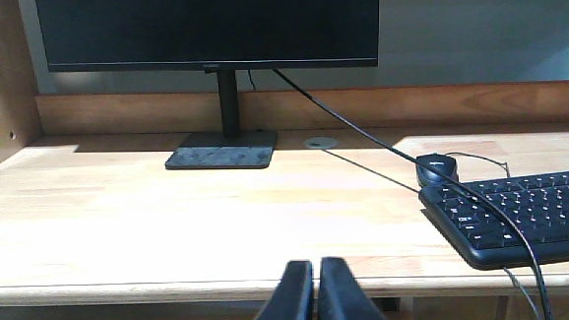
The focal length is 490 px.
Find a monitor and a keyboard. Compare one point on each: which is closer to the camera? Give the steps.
Monitor: pixel (202, 6), depth ≈ 76.8 cm
Keyboard: pixel (541, 212), depth ≈ 58.1 cm
Comparison: 58.1 < 76.8
Closer: keyboard
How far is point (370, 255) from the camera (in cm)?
55.7
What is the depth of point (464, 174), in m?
0.762
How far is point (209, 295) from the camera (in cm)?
51.7
